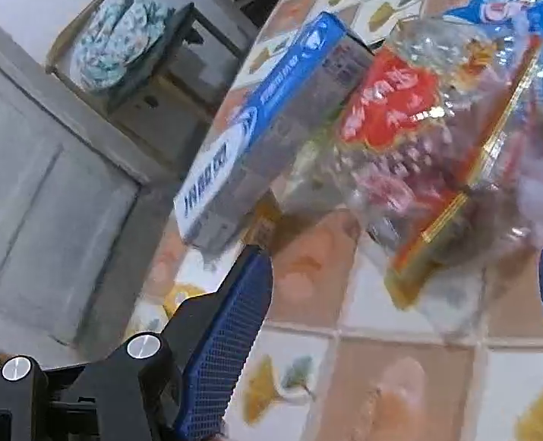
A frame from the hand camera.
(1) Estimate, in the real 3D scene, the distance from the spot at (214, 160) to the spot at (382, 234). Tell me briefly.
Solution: Around 17.2 centimeters, point to point.
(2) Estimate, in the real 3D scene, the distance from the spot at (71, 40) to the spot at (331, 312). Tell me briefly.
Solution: Around 167.5 centimeters, point to point.
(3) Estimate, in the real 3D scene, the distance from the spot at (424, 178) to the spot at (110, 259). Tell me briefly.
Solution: Around 188.1 centimeters, point to point.
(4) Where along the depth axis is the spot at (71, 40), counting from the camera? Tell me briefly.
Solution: Roughly 157.9 centimeters from the viewpoint.
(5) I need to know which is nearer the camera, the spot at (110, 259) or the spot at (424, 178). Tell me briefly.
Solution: It looks like the spot at (424, 178) is nearer.
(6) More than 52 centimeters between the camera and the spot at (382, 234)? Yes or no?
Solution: no
